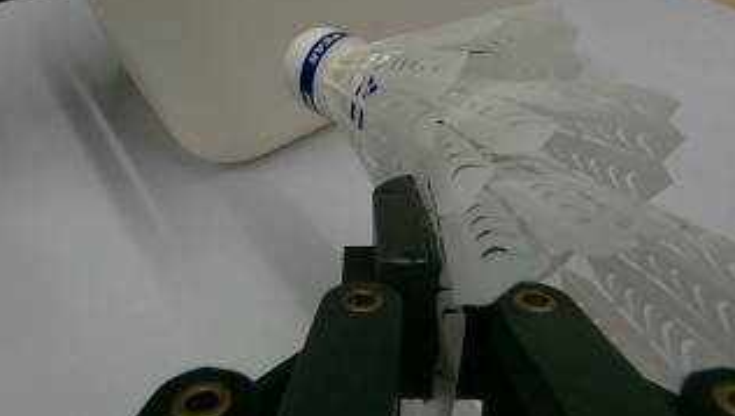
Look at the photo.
(1) What is the distance between the camera and pixel (26,70) (centimeters)? Leave out the unit.
Solution: 32.6
(2) Find which of pixel (250,303) and pixel (203,375) lies farther from the camera.
Solution: pixel (250,303)
(3) I need the depth offset of pixel (422,3) relative to pixel (208,333), please. Measure in centimeters. Leave out the unit.
Solution: 4.6
(4) Work out which of pixel (347,338) and pixel (387,231) is closer to the camera.
Solution: pixel (347,338)
